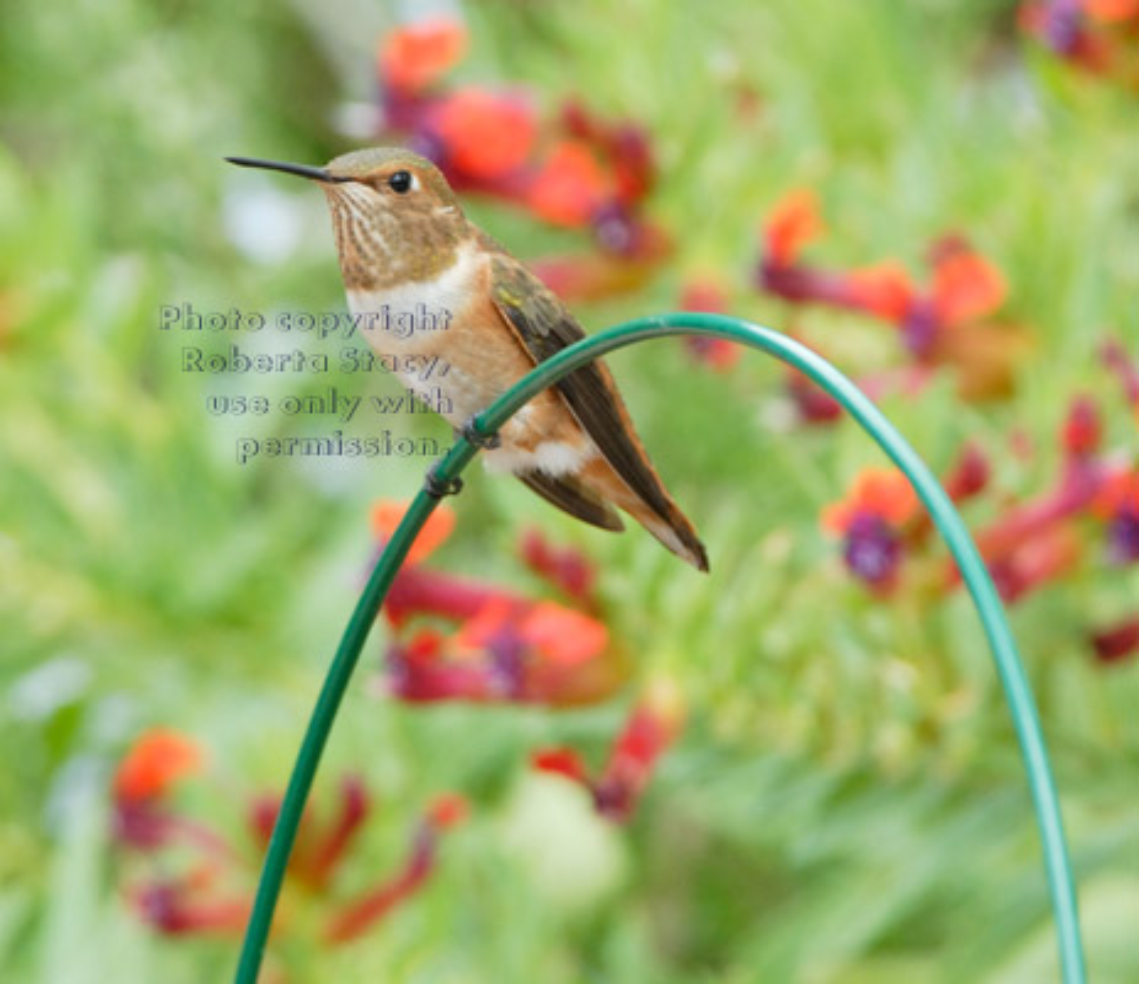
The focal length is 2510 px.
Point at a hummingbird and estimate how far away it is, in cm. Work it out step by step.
Location: (488, 340)
Opposite edges: (330, 163), (694, 567)
Apparent span = √((694 − 330)² + (567 − 163)²) = 544 px
Actual span ≈ 7.4 cm
Depth = focal length × actual span ÷ apparent span = 2510 × 7.4 ÷ 544 = 34.1 cm
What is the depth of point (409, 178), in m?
0.33
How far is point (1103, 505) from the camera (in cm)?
48.6
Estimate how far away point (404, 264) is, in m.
0.33
